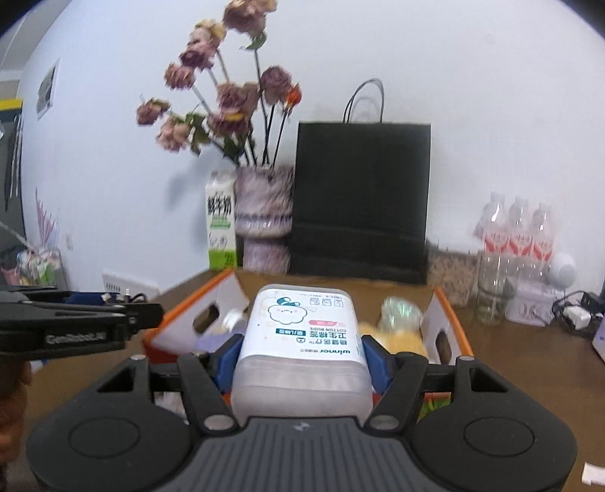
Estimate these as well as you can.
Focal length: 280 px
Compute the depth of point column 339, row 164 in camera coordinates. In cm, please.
The depth is 48.3 centimeters.
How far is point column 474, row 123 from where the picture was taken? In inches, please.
Depth: 17.5 inches.
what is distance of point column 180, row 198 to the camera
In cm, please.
77.2 centimeters from the camera.
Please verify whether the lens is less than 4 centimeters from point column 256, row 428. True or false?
false
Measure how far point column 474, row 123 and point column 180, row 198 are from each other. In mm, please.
Around 804 millimeters, point to point.
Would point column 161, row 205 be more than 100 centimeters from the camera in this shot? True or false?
false
